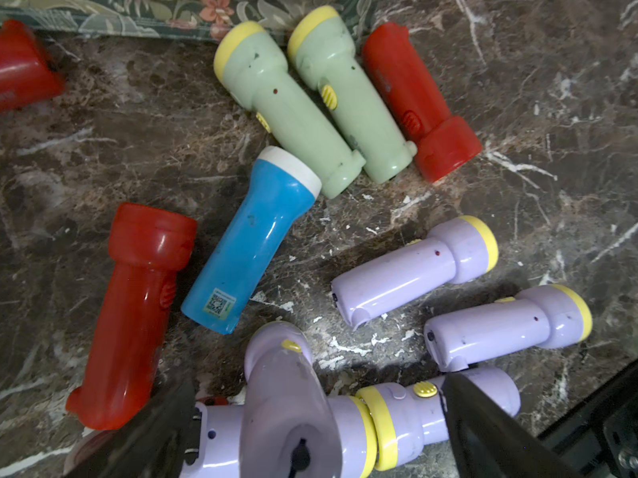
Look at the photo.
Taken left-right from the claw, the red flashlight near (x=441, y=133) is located 0.094 metres to the right.
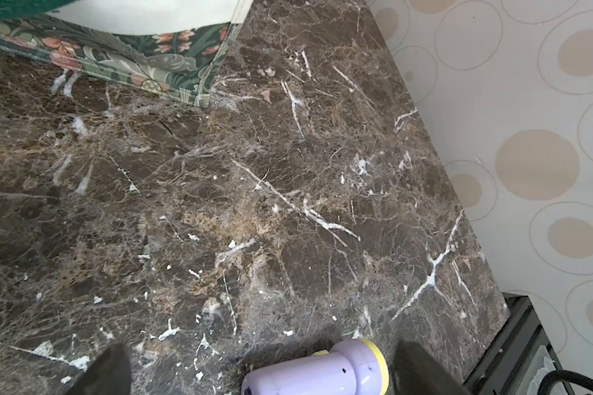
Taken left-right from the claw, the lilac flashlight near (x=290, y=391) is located 0.021 metres to the right.
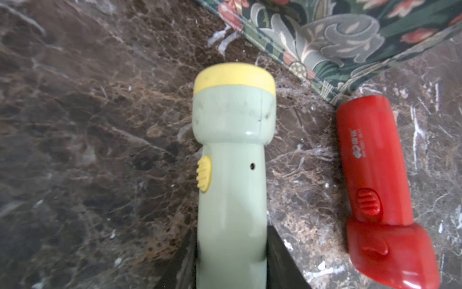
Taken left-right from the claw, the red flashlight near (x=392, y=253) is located 0.104 metres to the right.
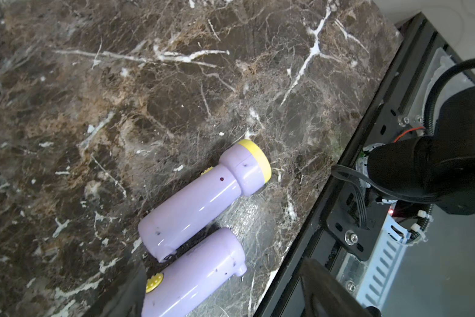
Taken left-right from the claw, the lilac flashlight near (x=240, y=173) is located 0.015 metres to the right.
